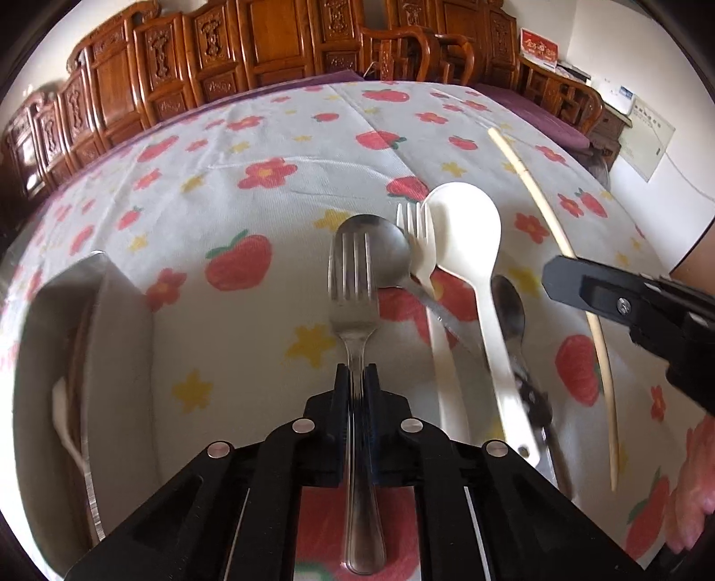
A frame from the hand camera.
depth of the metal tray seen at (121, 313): 111 millimetres
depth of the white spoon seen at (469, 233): 153 millimetres
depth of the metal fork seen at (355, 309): 143 millimetres
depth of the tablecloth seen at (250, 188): 214 millimetres
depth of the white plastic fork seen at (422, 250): 166 millimetres
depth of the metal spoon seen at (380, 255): 159 millimetres
